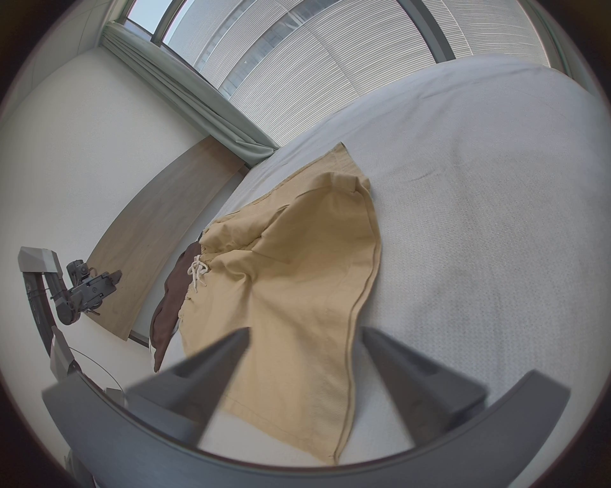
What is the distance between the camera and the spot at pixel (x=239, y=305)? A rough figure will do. The camera is 197 mm from the spot at pixel (x=239, y=305).
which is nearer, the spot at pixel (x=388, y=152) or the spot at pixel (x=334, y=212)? The spot at pixel (x=334, y=212) is closer to the camera.
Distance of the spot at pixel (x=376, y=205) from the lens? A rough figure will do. About 157 mm from the camera.
